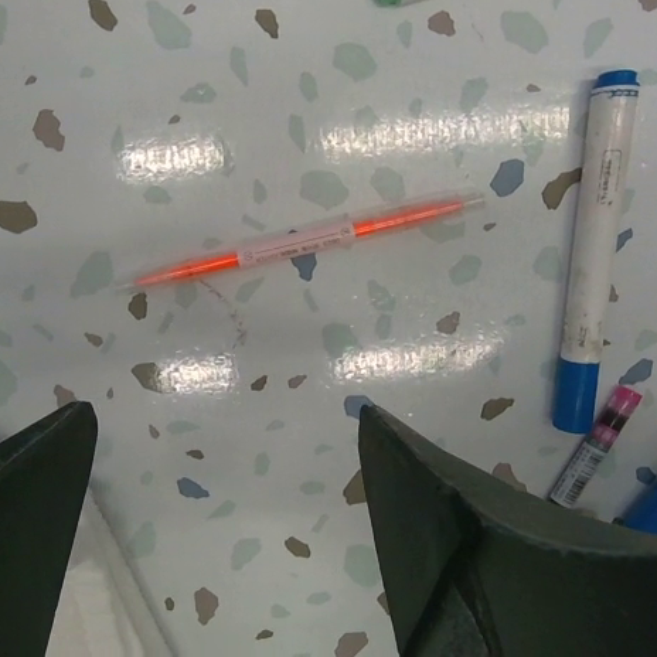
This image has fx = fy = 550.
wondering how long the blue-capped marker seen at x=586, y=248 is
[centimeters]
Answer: 14.2 cm
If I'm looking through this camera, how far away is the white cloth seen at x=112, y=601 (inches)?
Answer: 9.6 in
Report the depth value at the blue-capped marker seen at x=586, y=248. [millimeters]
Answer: 217 mm
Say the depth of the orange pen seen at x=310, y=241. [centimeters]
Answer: 22.2 cm
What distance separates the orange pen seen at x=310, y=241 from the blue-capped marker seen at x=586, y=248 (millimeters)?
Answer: 110 mm
